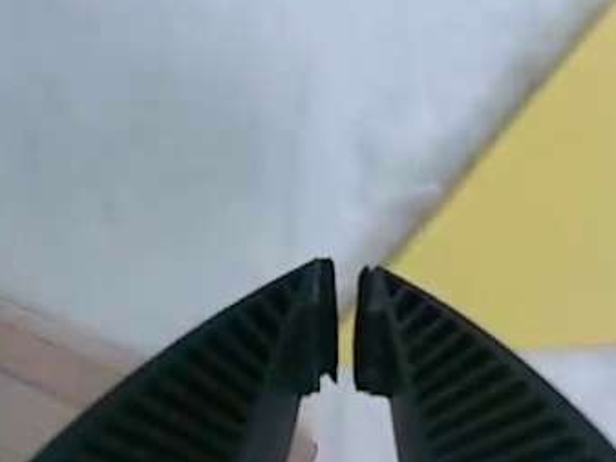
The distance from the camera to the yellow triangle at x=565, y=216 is 16.2 cm.
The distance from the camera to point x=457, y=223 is 16.6 cm.
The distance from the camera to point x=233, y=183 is 18.0 cm.
